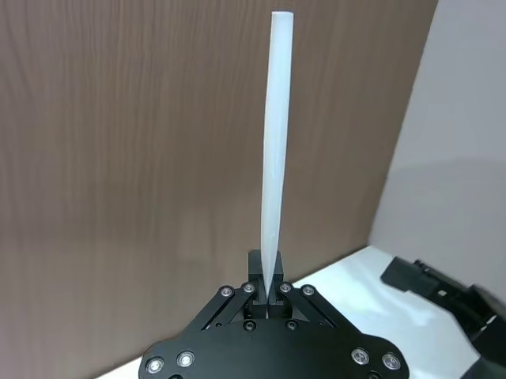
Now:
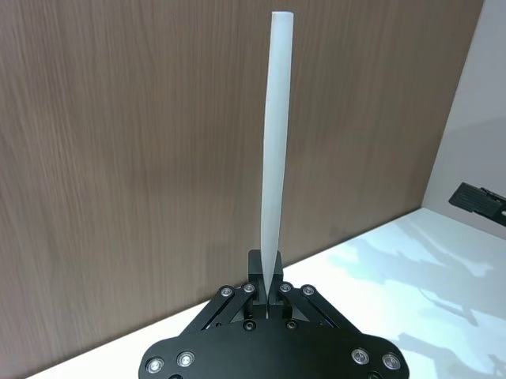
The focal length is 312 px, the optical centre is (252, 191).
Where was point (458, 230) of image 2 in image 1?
hidden
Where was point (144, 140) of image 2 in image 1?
[20, 184]
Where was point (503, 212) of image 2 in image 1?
[440, 292]
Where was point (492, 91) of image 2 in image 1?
[433, 136]
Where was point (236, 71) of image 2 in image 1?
[152, 105]
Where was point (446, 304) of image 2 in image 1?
hidden
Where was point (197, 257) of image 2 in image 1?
[101, 319]
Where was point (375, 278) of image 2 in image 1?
hidden
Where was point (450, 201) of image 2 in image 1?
[382, 279]
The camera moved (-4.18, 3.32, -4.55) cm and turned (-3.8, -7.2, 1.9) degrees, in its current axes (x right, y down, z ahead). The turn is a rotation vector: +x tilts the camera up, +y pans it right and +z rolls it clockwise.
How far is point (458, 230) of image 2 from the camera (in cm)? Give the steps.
Match in image 1: hidden, so can't triangulate
Depth by eye ≈ 68.0 cm
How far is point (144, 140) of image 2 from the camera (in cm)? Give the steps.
Match in image 1: (20, 184)
Lens distortion: small
Without the rotation = (20, 184) rotated by (3.8, 7.2, -1.9) degrees = (75, 171)
Parallax in x = 75 - 144 = -69 px
Pixels from centre = 75 - 252 = -177 px
Depth = (focal length × move right - pixels from centre × move ahead) / parallax = (312 × (-4.18) - (-177) × (-4.55)) / (-69) = (-1304.16 - 805.35) / (-69) = -2109.51 / (-69) = 30.6 cm
